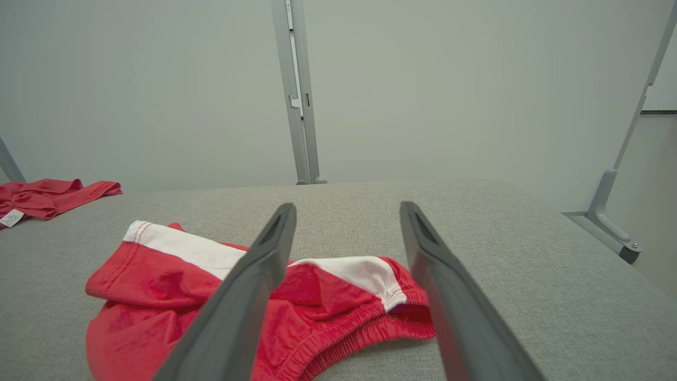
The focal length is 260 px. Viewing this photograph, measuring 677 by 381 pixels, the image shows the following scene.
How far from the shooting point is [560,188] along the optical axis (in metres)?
0.853

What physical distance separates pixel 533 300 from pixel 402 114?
0.616m

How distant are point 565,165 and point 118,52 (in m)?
1.379

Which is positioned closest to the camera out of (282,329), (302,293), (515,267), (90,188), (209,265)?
(282,329)

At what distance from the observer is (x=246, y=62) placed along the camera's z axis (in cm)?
70.3

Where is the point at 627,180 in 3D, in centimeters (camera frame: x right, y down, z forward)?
(95.6, -3.2, 81.6)

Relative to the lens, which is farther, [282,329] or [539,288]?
[539,288]

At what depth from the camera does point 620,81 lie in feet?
2.305

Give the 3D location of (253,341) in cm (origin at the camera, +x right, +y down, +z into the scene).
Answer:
(-2.2, 4.0, 6.7)

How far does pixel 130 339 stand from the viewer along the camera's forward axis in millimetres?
187

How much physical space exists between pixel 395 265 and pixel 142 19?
2.863ft

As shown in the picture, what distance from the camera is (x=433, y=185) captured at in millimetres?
484

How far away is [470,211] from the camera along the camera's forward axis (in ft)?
1.286

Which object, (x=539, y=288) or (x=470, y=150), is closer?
(x=539, y=288)

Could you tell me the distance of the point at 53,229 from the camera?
40.3 cm

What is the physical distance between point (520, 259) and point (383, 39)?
2.036ft

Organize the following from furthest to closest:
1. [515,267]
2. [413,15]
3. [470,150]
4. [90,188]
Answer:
[470,150]
[413,15]
[90,188]
[515,267]

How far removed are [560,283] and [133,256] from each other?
43.1cm

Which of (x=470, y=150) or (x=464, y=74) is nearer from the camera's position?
(x=464, y=74)

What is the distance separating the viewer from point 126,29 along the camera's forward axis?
2.172ft

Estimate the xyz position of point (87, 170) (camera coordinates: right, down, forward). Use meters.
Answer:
(-0.845, -0.066, 0.840)

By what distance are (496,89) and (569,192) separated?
18.37 inches

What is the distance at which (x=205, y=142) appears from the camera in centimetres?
80.2
